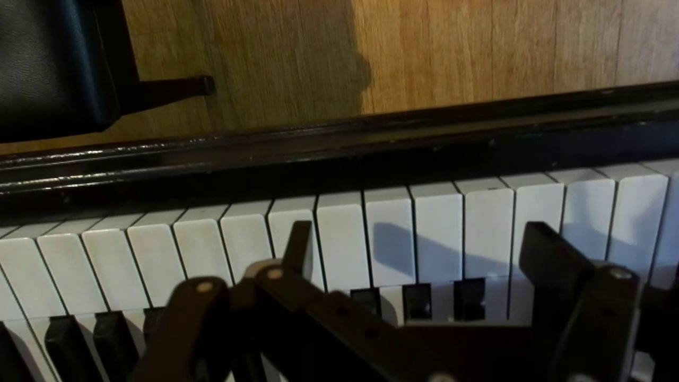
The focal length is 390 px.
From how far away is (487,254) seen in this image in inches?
7.62

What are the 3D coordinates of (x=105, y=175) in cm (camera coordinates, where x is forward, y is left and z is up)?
(20.7, 12.6, 0.9)

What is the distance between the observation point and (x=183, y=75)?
893 mm

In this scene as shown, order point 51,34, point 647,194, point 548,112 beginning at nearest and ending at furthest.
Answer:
point 647,194
point 548,112
point 51,34

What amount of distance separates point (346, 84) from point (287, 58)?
0.472 ft

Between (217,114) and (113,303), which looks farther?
(217,114)

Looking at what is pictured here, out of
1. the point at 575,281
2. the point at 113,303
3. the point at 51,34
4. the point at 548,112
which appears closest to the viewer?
the point at 575,281

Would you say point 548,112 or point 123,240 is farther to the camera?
point 548,112

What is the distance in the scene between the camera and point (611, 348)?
0.078m

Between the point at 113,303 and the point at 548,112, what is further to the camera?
the point at 548,112

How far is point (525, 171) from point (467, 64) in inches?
29.44

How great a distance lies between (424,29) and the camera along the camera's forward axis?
850 millimetres

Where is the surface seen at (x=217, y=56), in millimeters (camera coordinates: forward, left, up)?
(879, 282, 307)

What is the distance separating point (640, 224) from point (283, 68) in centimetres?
80.5

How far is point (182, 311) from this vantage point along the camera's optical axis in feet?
0.316

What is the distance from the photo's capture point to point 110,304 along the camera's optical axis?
0.207 meters

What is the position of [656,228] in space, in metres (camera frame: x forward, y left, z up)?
(0.187, -0.151, -0.018)

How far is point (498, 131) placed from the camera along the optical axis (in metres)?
0.196

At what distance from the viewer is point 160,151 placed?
0.248 m

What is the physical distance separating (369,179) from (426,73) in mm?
744

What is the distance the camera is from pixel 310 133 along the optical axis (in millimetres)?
241

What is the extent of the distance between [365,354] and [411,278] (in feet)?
0.414

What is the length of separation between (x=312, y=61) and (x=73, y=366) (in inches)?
30.51
